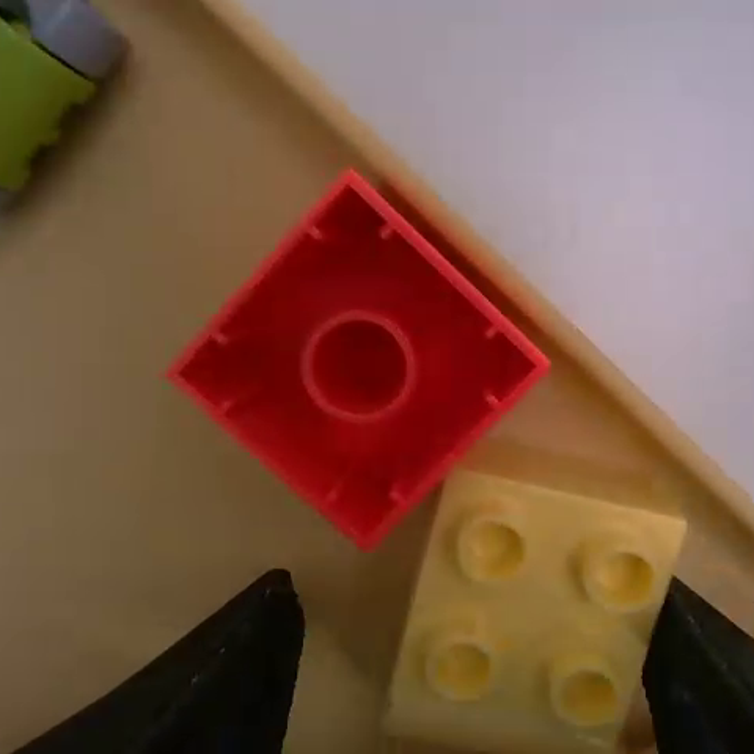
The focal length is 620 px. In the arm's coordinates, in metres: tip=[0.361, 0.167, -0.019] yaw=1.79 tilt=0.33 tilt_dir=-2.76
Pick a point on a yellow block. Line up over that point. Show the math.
Yellow block: pixel (539, 613)
Going straight down, the gripper lands at: (467, 605)
Error right in the image ≈ 0.010 m
Error up in the image ≈ 0.009 m
Image right, in the arm's axes = (cos(yaw), sin(yaw)) = (cos(1.79), sin(1.79)) = (-0.217, 0.976)
Image up, in the arm's axes = (-sin(yaw), cos(yaw)) = (-0.976, -0.217)
Move = error right × image right + error up × image up = 0.010 × (-0.217, 0.976) + 0.009 × (-0.976, -0.217) = (-0.011, 0.008) m
Target = tip + move = (0.361, 0.167) + (-0.011, 0.008) = (0.350, 0.175) m
Distance to move = √((-0.011)² + 0.008²) = 0.014 m
Already lined up (within 0.02 m)? 0.014 < 0.02, so yes
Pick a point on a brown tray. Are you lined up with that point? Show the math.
Brown tray: pixel (137, 472)
Going straight down, the gripper lands at: (467, 605)
Error right in the image ≈ -0.052 m
Error up in the image ≈ 0.021 m
Image right, in the arm's axes = (cos(yaw), sin(yaw)) = (cos(1.79), sin(1.79)) = (-0.217, 0.976)
Image up, in the arm's axes = (-sin(yaw), cos(yaw)) = (-0.976, -0.217)
Move = error right × image right + error up × image up = -0.052 × (-0.217, 0.976) + 0.021 × (-0.976, -0.217) = (-0.009, -0.055) m
Target = tip + move = (0.361, 0.167) + (-0.009, -0.055) = (0.352, 0.112) m
Distance to move = √((-0.009)² + (-0.055)²) = 0.056 m
Lined up (within 0.02 m)? 0.056 ≥ 0.02, so no
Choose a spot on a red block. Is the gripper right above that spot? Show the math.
Red block: pixel (358, 365)
Going straight down, the gripper lands at: (467, 605)
Error right in the image ≈ -0.013 m
Error up in the image ≈ 0.039 m
Image right, in the arm's axes = (cos(yaw), sin(yaw)) = (cos(1.79), sin(1.79)) = (-0.217, 0.976)
Image up, in the arm's axes = (-sin(yaw), cos(yaw)) = (-0.976, -0.217)
Move = error right × image right + error up × image up = -0.013 × (-0.217, 0.976) + 0.039 × (-0.976, -0.217) = (-0.035, -0.021) m
Target = tip + move = (0.361, 0.167) + (-0.035, -0.021) = (0.326, 0.146) m
Distance to move = √((-0.035)² + (-0.021)²) = 0.041 m
Lined up (within 0.02 m)? 0.041 ≥ 0.02, so no
